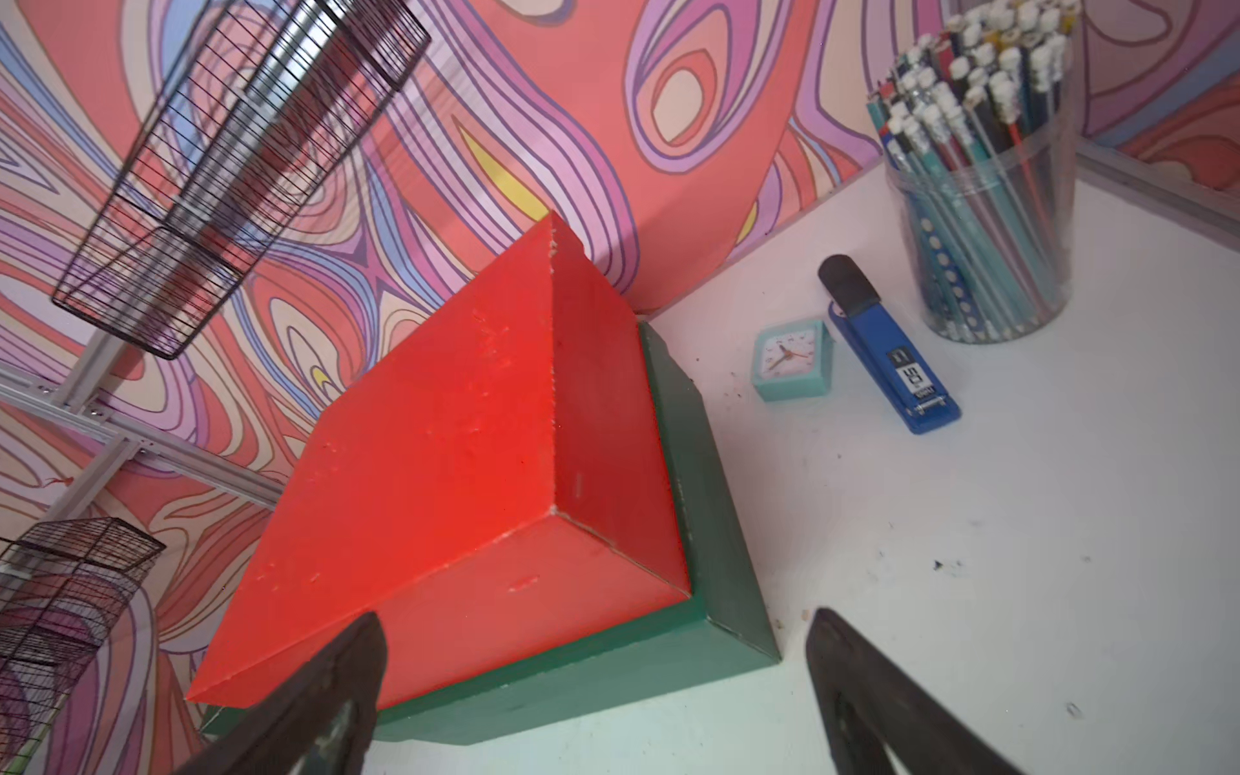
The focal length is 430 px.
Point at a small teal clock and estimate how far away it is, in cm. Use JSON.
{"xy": [794, 348], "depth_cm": 40.6}
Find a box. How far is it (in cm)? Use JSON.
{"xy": [475, 512], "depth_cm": 20.6}
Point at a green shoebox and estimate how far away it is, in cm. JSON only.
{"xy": [708, 639], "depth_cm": 24.8}
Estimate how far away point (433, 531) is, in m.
0.220
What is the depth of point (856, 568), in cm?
30.5
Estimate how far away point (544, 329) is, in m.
0.249
